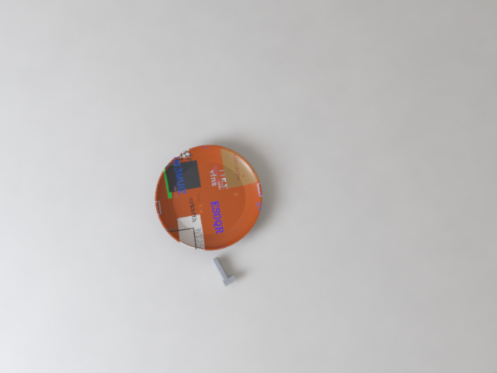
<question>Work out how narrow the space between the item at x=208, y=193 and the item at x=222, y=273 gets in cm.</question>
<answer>1 centimeter.</answer>
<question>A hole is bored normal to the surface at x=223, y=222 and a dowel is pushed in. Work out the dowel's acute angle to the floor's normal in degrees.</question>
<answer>0°.</answer>
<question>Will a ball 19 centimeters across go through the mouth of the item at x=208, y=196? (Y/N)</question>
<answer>N.</answer>
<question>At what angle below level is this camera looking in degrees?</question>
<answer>79°.</answer>
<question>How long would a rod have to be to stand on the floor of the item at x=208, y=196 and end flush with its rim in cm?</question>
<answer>1 centimeter.</answer>
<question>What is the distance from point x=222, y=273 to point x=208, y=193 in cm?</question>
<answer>11 centimeters.</answer>
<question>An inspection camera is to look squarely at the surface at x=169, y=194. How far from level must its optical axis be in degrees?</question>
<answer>70°.</answer>
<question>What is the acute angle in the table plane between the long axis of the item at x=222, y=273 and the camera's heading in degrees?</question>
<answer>28°.</answer>
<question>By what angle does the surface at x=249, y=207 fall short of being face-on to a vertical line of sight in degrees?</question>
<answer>22°.</answer>
